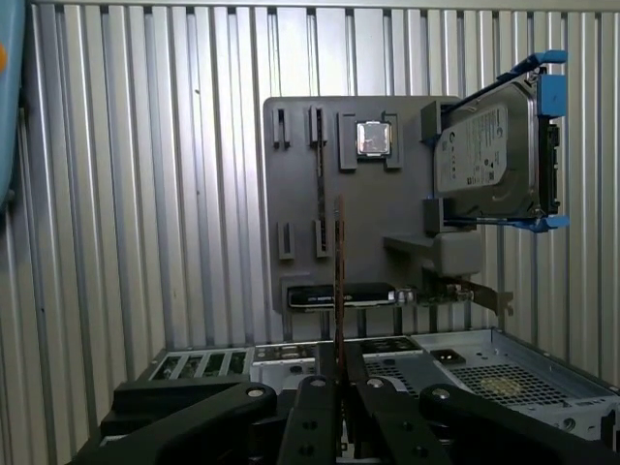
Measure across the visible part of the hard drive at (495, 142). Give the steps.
Real size ≈ 9.7 cm
Edges: (495, 88), (497, 217)
Apparent size = √((497 − 495)² + (217 − 88)²) = 129 px
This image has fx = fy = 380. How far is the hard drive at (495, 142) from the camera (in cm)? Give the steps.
Distance from the camera = focal length × real size / apparent size = 380 × 9.7 / 129 = 28.6 cm
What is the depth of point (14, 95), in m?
0.326
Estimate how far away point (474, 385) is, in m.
0.315
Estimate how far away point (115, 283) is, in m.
0.374
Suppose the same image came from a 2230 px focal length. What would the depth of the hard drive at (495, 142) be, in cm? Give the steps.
Distance from the camera = focal length × real size / apparent size = 2230 × 9.7 / 129 = 167.7 cm
